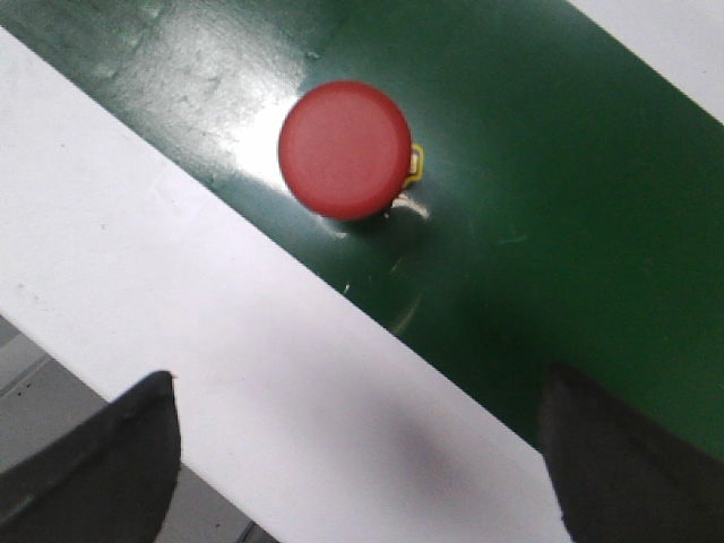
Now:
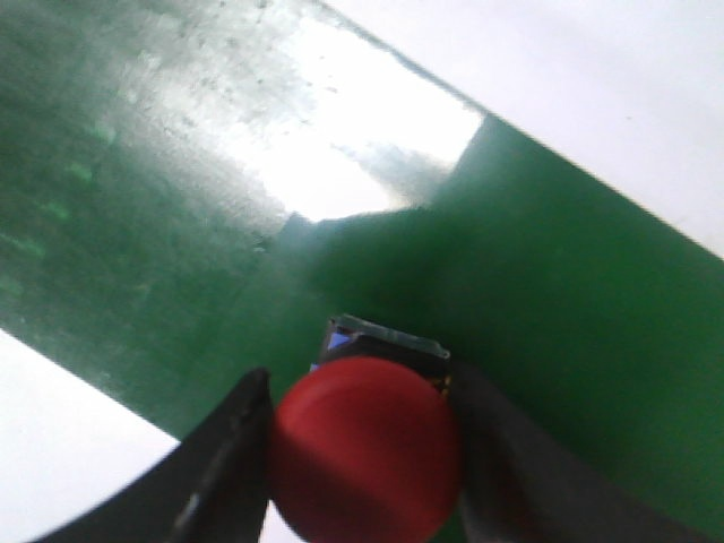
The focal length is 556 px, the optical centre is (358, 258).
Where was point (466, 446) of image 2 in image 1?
on the gripper
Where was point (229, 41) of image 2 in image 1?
out of view
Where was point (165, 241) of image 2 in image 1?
hidden
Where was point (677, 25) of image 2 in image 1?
out of view
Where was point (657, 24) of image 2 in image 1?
out of view
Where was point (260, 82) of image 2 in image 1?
out of view
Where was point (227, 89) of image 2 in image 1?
out of view
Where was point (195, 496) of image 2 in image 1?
on the gripper
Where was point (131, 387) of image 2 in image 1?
[285, 235]
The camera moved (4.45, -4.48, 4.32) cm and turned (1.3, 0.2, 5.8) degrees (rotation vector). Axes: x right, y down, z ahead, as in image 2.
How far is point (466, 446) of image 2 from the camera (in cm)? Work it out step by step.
In image 1: it moves with the camera, so can't triangulate
Depth ≈ 9.8 cm
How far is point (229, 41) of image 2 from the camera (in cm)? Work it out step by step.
In image 1: out of view, so can't triangulate
Depth ≈ 18.2 cm
